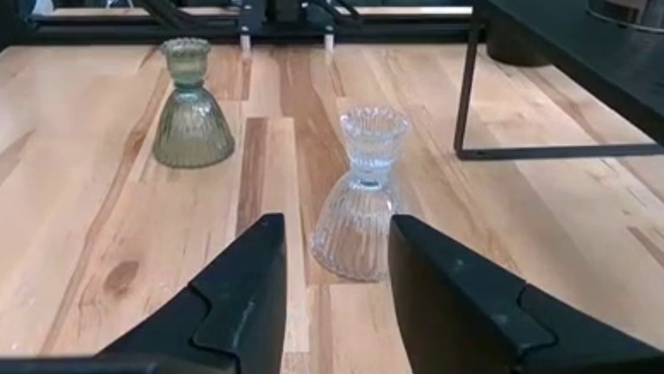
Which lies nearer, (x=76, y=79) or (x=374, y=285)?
(x=374, y=285)

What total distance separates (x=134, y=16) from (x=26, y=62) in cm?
16.8

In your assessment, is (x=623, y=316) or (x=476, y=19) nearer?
(x=623, y=316)

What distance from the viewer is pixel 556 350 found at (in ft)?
0.20

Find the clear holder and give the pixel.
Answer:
[361, 194]

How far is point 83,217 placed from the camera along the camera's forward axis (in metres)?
0.38

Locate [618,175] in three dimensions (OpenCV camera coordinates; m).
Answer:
(0.227, -0.010, 0.462)

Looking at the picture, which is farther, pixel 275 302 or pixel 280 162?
pixel 280 162

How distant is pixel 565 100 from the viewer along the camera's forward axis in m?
0.59

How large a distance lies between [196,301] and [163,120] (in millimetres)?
407

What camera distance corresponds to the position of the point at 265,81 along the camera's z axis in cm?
61.4

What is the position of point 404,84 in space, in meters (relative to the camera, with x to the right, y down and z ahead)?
(0.078, -0.113, 0.616)

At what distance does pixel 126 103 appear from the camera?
0.55 m

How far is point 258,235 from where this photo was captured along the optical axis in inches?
3.71

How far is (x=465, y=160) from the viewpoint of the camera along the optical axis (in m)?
0.48

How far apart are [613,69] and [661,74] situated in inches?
0.84

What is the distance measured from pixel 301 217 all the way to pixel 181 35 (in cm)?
44.1

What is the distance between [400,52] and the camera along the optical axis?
708mm
